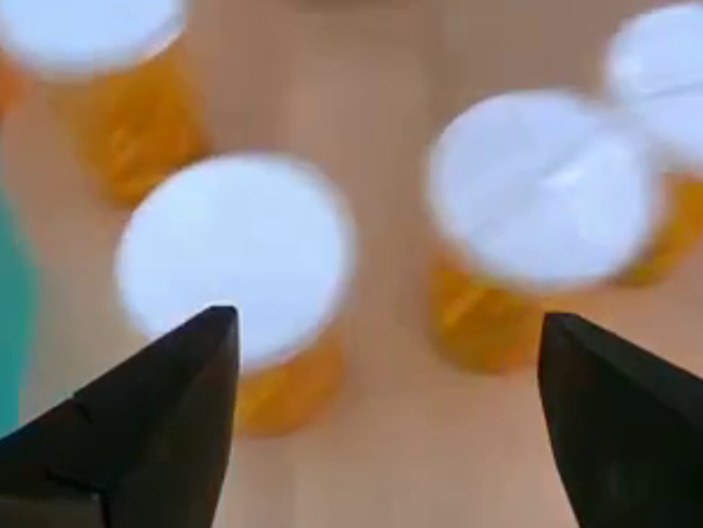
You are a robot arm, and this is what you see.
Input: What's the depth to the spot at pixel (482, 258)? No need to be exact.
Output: Maybe 15 centimeters.
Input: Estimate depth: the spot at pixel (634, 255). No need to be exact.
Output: 15 centimeters from the camera.
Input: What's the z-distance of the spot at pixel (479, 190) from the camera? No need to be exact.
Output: The depth is 15 centimeters.
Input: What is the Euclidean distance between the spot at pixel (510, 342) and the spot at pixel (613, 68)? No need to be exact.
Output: About 7 centimeters apart.
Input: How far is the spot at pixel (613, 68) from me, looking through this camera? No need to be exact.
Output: It's roughly 17 centimeters from the lens.
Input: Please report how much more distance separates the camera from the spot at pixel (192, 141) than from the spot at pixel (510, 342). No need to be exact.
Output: It's 3 centimeters farther away.
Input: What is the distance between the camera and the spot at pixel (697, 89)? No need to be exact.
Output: 16 centimeters, roughly.
